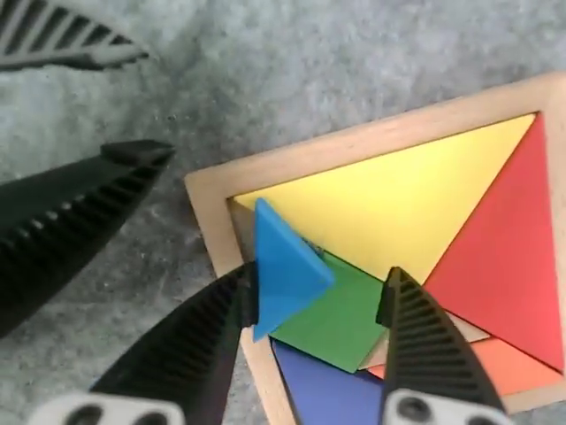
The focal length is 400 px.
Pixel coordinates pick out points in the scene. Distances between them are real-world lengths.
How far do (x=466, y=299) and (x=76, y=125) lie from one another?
0.14 metres

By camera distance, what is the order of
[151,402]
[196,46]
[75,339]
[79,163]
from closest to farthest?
[151,402]
[79,163]
[196,46]
[75,339]

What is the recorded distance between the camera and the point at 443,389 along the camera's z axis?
0.258 feet

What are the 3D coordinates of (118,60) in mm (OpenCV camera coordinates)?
(-35, -32, 89)

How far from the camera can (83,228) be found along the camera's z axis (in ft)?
0.28

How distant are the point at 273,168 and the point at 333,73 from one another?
36 millimetres

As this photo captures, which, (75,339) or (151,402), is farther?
(75,339)

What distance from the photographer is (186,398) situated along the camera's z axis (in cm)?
7.8

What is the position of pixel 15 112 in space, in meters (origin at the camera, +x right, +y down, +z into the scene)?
(-0.082, -0.030, 0.126)

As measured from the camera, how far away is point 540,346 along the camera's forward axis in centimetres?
14.7

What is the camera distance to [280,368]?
0.482ft

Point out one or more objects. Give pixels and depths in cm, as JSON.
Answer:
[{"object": "blue triangle", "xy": [284, 266], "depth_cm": 12.5}, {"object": "wooden tray", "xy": [208, 190], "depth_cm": 12.9}]

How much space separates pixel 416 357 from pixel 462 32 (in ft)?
0.33

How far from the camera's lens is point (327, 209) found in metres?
0.13

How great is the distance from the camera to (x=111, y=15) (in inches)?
4.76

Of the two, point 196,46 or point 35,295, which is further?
point 196,46

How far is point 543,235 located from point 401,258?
4.9 cm

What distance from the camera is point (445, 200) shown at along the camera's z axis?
0.13 m
